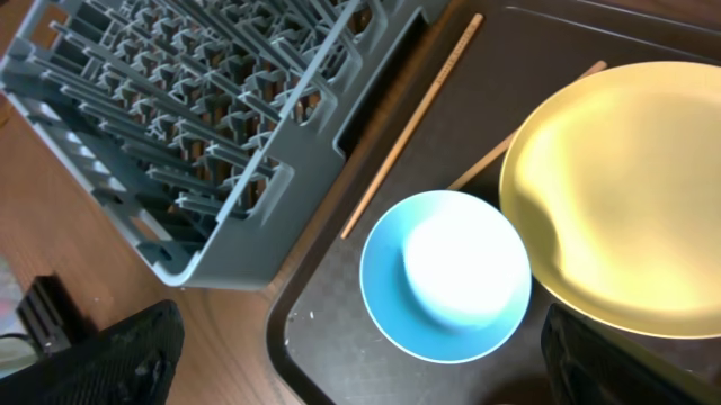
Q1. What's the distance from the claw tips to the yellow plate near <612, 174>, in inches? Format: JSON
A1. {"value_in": 10.1}

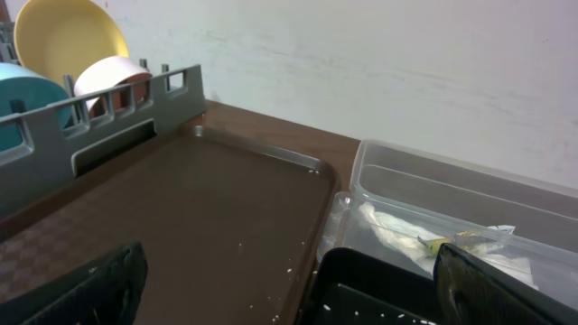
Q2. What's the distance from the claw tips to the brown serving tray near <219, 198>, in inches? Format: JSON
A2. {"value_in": 11.9}

